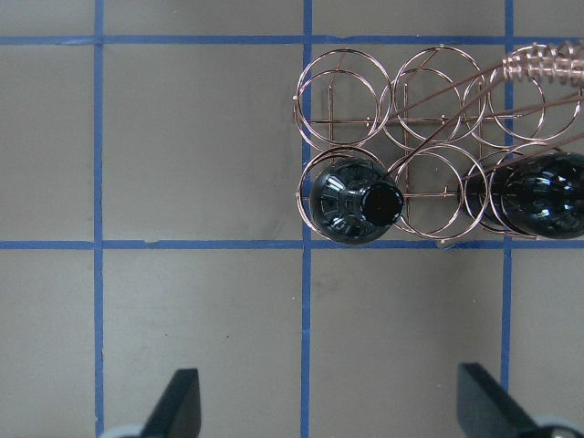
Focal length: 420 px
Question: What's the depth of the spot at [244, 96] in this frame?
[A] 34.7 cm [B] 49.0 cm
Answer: B

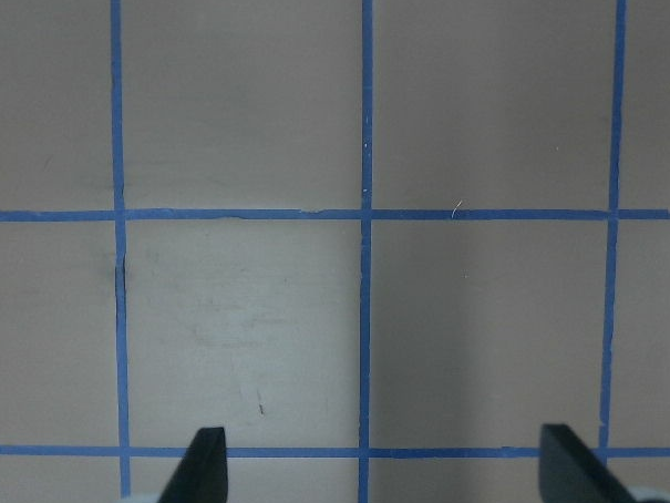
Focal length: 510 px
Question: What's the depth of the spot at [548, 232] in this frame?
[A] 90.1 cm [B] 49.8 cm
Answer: B

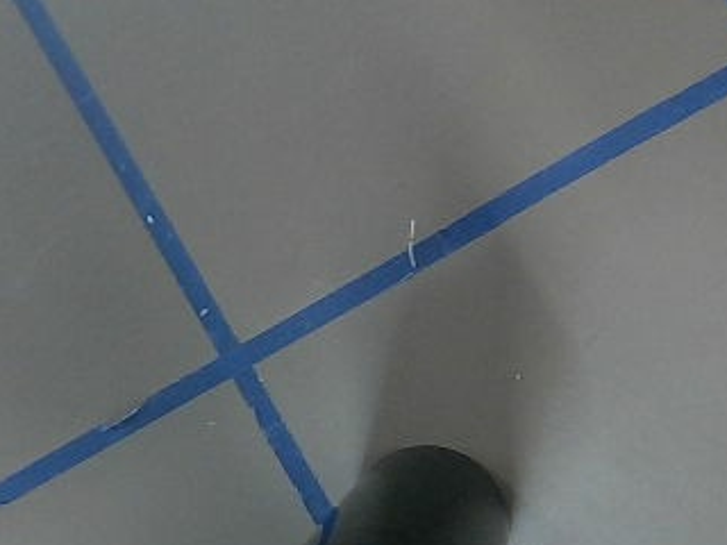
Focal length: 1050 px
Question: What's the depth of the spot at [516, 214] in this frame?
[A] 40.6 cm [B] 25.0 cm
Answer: A

